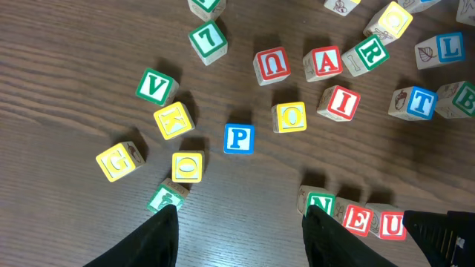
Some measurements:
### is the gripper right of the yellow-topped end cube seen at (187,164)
yes

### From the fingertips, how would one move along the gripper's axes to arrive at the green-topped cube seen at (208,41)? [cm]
left 3.0 centimetres, up 4.9 centimetres, forward 18.7 centimetres

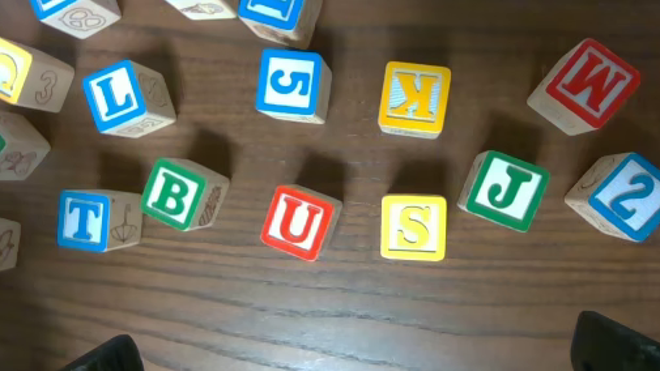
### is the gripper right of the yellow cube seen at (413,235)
no

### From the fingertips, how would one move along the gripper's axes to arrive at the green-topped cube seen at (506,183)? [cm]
right 7.3 centimetres, up 0.1 centimetres, forward 10.7 centimetres

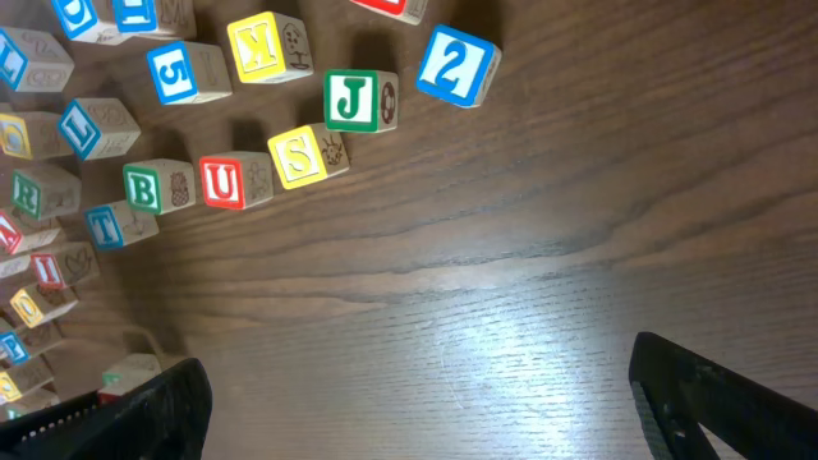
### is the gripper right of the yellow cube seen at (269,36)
yes

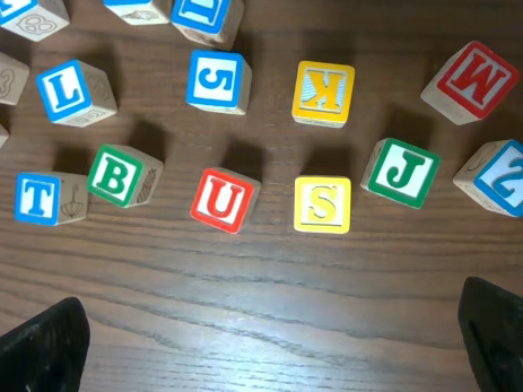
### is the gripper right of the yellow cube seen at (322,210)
no

